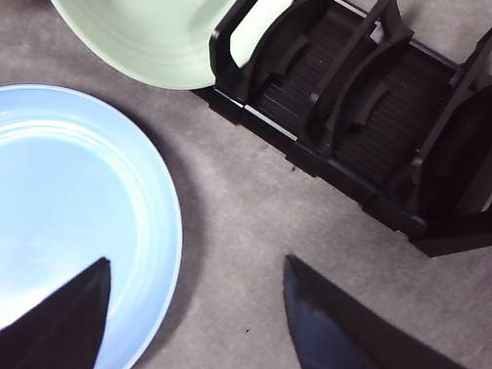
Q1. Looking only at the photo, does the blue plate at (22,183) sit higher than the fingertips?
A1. yes

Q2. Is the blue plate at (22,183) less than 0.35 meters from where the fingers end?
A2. yes

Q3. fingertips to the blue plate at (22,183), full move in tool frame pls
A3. 0.112 meters left, then 0.043 meters down, then 0.160 meters forward

